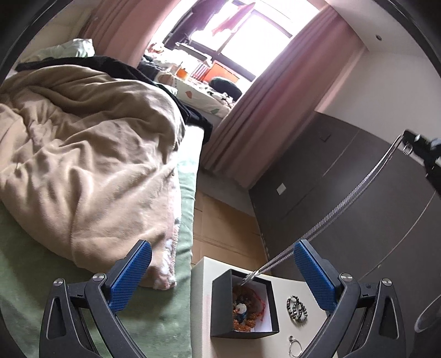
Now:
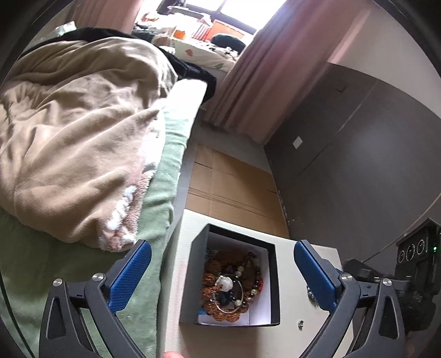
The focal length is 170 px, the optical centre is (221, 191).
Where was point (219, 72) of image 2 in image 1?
[214, 117]
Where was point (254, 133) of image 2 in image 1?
[241, 177]
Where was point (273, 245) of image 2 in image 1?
[269, 281]
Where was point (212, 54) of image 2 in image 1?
[210, 99]
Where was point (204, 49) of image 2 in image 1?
[203, 92]
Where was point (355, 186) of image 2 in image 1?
[333, 228]
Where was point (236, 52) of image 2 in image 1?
[231, 99]
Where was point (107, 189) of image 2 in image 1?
[154, 242]
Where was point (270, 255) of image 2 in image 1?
[267, 288]
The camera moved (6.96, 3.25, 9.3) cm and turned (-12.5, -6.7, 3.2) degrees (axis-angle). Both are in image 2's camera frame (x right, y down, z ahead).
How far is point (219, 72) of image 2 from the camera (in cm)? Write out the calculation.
Match in image 1: (214, 117)
Lens distortion: too large to triangulate
Depth by eye: about 121.8 cm
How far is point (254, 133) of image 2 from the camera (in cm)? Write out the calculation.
Match in image 1: (241, 177)
Lens distortion: small
Corrected for the turn = (241, 177) rotated by (12.5, 6.7, -3.2) degrees = (261, 136)
Disparity in x = 261 - 254 = 7 px, too small to triangulate
Depth by eye: about 157.2 cm
